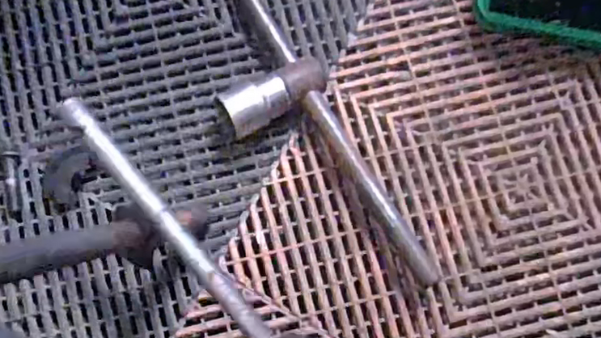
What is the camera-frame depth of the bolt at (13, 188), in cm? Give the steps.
Edges: (10, 150), (14, 218)
Actual size across the line of sight ≈ 6.0 cm
Apparent size = √((14 - 10)² + (218 - 150)²) = 68 px
Focal length ≈ 600 px
Distance from the camera = focal length × actual size / apparent size = 600 × 6.0 / 68 = 52.9 cm
